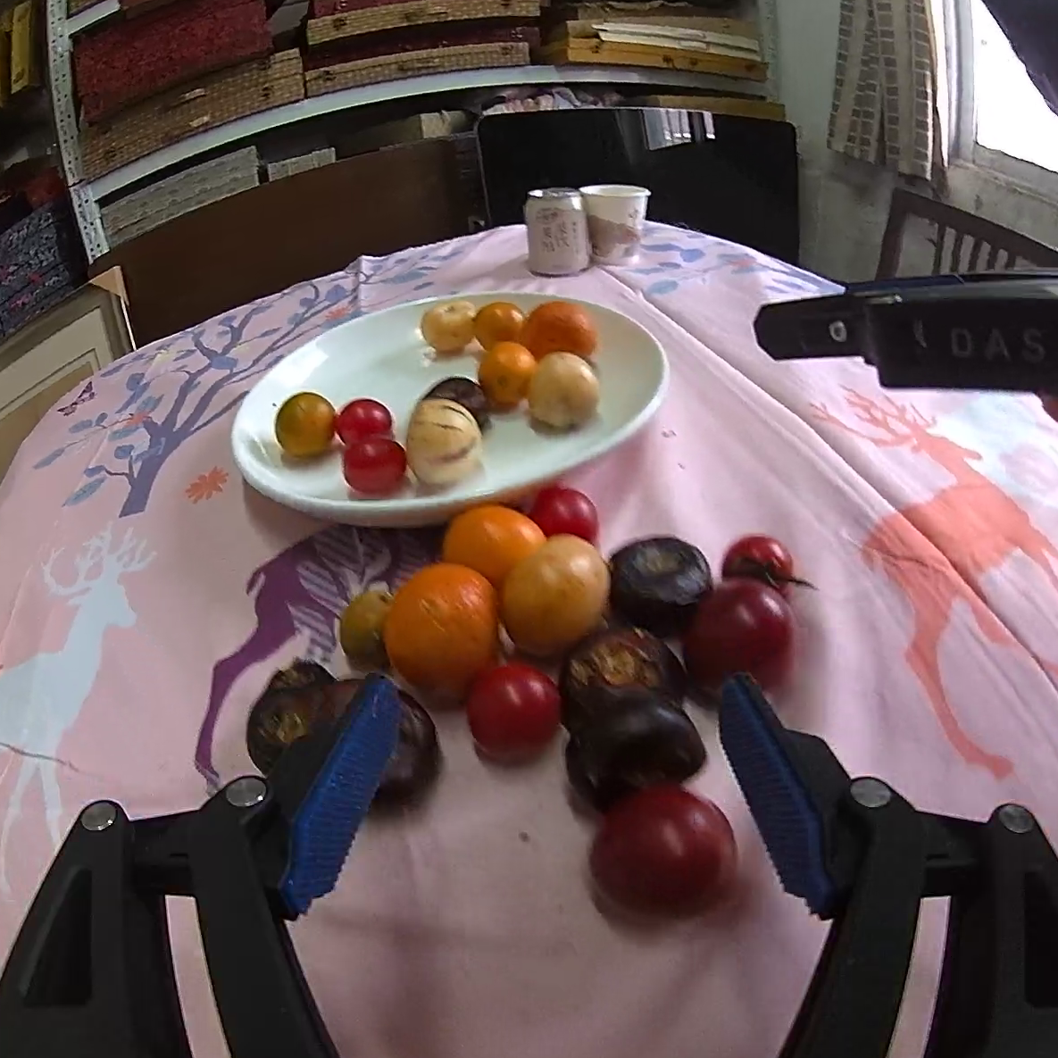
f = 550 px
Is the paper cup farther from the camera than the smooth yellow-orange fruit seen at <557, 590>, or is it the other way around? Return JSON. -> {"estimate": "paper cup"}
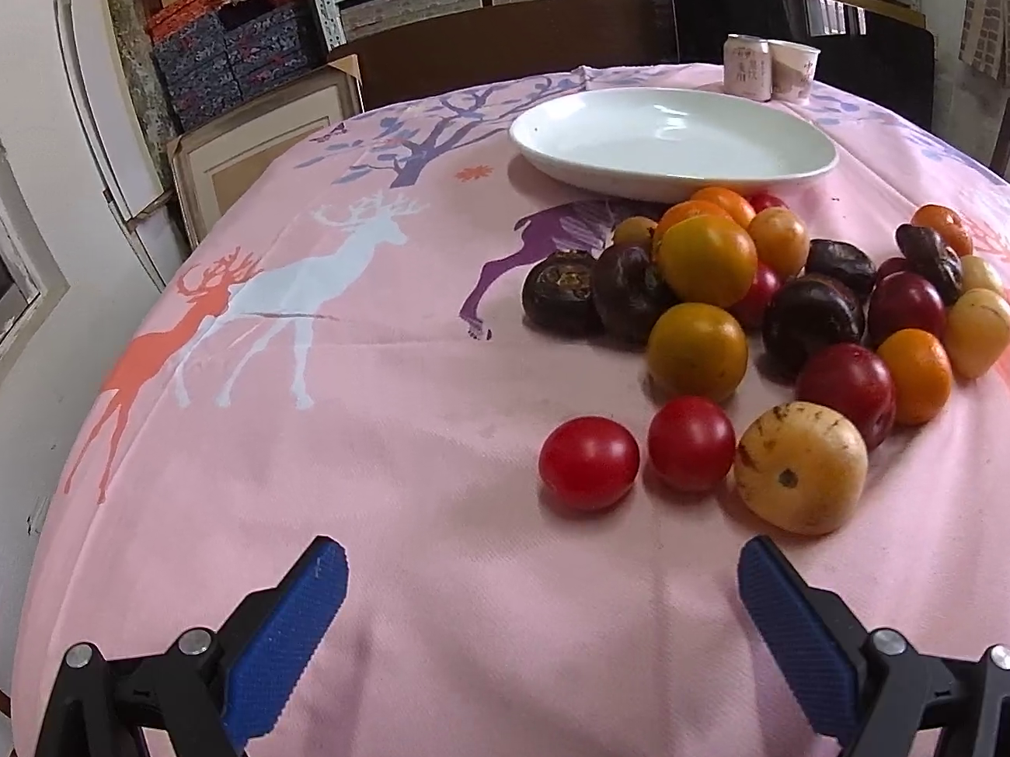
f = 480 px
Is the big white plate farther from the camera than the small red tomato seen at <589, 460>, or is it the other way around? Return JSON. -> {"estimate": "big white plate"}
